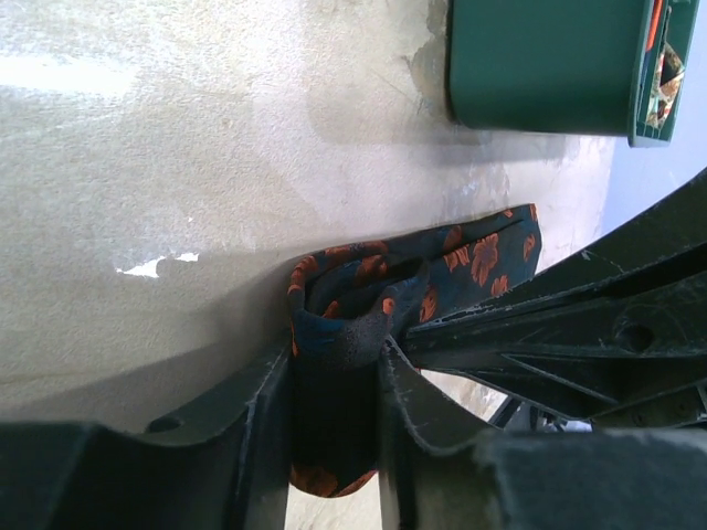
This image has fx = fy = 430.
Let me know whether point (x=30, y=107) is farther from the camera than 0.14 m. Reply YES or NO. NO.
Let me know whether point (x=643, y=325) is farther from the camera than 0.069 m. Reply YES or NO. YES.
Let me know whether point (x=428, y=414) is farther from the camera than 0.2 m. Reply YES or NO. NO.
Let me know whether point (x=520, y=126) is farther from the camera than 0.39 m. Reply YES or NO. NO.
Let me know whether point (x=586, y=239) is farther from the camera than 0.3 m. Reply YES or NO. YES.
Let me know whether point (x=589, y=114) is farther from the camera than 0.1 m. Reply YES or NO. YES.
